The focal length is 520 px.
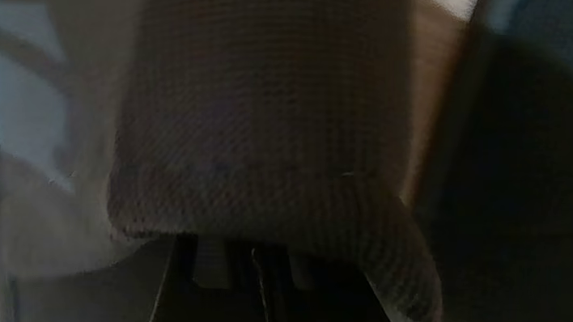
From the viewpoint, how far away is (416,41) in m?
0.152

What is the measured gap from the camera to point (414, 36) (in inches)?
5.96

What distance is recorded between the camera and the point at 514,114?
0.157 m

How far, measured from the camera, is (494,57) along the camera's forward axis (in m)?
0.156

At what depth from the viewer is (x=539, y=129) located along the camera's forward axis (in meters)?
0.158

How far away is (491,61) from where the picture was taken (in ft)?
0.511

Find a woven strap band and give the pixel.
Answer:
(263,96)

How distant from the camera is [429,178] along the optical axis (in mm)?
162

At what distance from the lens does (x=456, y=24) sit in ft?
0.506
